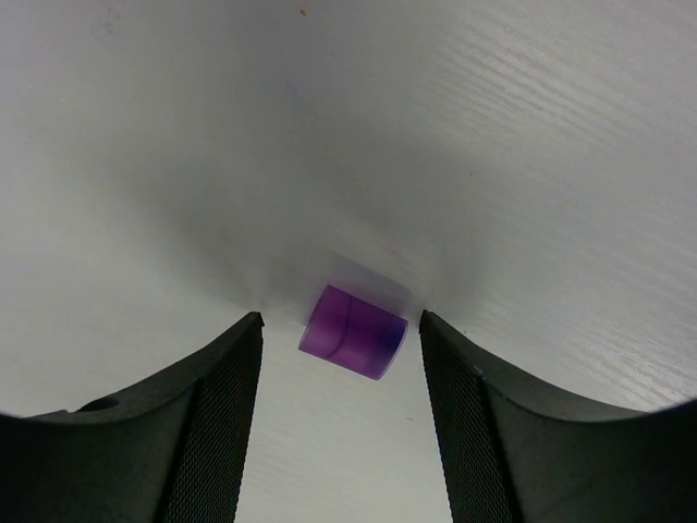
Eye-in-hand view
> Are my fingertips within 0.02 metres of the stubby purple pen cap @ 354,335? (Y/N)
Y
